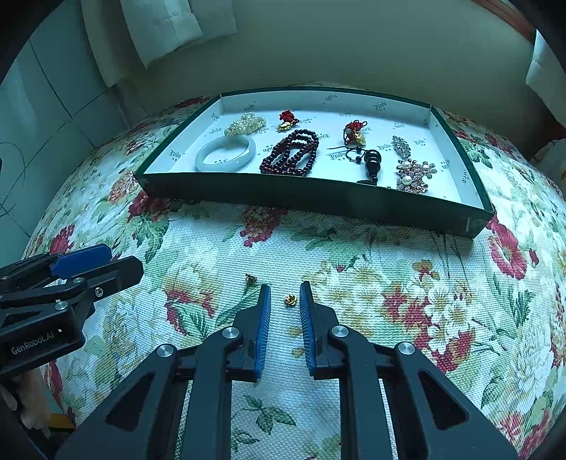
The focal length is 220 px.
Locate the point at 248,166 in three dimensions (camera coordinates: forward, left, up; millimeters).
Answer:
(210, 37, 71)

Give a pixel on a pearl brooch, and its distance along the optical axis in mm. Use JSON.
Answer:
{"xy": [414, 175], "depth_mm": 163}

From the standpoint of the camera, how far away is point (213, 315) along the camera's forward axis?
0.427 feet

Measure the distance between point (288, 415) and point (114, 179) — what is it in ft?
1.21

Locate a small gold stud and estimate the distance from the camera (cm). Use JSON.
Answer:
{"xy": [289, 300], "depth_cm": 13.0}

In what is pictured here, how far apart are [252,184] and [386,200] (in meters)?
0.10

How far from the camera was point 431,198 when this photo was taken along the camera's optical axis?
11.9 cm

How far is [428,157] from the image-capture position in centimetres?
19.7

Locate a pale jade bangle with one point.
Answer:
[225, 153]

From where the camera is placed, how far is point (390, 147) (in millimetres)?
210

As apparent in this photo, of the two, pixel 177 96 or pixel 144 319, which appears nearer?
pixel 144 319

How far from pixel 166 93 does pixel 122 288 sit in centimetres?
68.2

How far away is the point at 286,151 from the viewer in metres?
0.20

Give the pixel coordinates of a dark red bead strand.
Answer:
(290,152)

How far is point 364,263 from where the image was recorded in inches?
5.52

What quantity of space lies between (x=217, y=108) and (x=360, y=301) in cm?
33.9

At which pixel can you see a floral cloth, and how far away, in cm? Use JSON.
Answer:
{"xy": [389, 268], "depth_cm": 13.5}

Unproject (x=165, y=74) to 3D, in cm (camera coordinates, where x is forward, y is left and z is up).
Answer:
(44.4, 36.7, 49.4)

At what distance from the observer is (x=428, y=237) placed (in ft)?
0.47

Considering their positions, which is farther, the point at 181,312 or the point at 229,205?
the point at 229,205

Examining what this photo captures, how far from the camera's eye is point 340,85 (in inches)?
14.23

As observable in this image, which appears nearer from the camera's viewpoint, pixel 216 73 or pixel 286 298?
pixel 286 298
